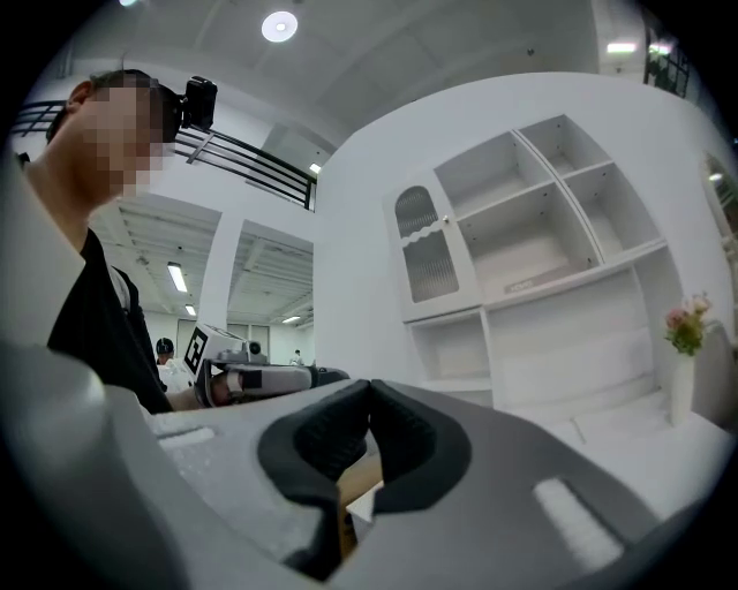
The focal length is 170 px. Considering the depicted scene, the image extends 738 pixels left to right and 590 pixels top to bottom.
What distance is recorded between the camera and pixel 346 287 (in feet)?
4.443

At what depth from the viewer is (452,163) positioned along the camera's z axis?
63.6 centimetres

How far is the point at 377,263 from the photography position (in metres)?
1.159

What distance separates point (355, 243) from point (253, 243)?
1.519 metres

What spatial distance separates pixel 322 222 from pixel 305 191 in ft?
2.934

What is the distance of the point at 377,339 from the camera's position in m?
1.064

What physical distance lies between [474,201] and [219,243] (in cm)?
180.4

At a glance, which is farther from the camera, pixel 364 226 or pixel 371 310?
pixel 364 226

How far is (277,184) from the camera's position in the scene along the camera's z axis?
201.6cm

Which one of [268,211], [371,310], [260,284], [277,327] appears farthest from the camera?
[277,327]

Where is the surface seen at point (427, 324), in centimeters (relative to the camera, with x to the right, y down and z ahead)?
(21.4, 11.8, 63.2)

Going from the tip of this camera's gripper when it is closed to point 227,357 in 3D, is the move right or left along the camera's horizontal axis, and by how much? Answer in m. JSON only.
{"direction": "left", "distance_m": 0.171}

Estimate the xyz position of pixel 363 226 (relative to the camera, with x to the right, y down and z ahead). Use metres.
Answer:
(-0.050, -0.525, 1.319)

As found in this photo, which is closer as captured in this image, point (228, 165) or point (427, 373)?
point (427, 373)

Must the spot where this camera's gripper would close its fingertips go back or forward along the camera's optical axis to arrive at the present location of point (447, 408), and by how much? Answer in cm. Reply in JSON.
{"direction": "back", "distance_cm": 3.7}

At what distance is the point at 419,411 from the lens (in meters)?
0.068

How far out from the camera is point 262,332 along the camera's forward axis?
5.724 meters

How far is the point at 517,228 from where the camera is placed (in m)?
0.599

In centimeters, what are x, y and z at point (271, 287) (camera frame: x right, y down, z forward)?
(-195.9, -10.9, 319.1)

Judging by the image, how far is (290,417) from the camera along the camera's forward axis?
0.199ft

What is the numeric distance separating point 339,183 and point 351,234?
81.6 centimetres

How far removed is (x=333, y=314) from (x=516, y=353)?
1.232 meters

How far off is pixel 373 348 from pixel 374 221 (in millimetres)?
905

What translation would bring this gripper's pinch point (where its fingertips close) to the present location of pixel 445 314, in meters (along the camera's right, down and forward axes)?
(0.265, 0.019, 0.459)

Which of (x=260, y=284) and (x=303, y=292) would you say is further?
(x=303, y=292)

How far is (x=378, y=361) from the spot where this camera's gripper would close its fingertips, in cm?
99.6

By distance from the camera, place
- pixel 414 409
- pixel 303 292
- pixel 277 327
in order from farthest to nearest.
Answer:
pixel 277 327
pixel 303 292
pixel 414 409
